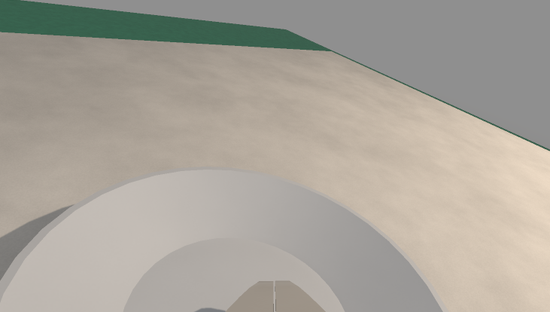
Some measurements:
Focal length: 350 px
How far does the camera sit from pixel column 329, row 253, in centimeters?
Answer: Approximately 17.8 cm.
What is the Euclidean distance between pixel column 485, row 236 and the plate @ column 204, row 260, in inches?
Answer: Somewhere around 7.9 in.
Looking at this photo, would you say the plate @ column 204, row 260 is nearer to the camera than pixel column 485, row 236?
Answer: yes
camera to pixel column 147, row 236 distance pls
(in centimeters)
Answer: Close to 15.8 cm.
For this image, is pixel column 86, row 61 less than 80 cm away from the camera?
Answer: yes
